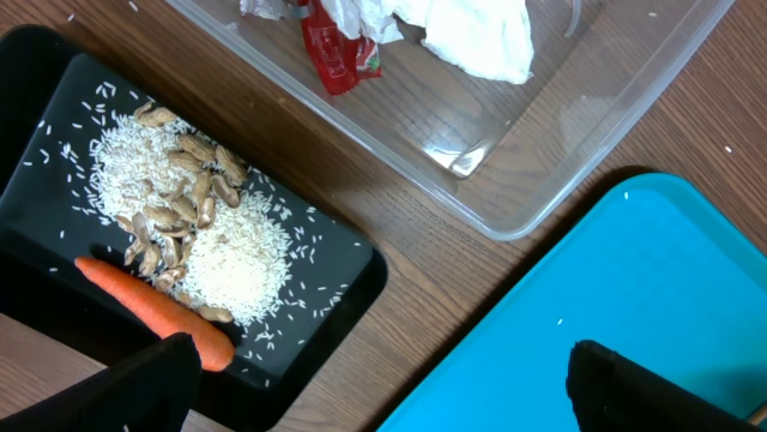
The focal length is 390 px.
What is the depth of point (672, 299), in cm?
33.0
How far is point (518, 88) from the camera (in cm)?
27.9
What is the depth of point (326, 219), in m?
0.295
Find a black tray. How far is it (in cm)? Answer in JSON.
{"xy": [52, 77], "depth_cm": 25.6}
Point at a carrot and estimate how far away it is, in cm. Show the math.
Position in the image: (165, 317)
Opposite edges: (86, 258), (229, 362)
Apparent size = √((229 − 86)² + (362 − 258)²) = 177 px
Real size ≈ 13.2 cm
Depth = focal length × real size ÷ apparent size = 390 × 13.2 ÷ 177 = 29.1 cm
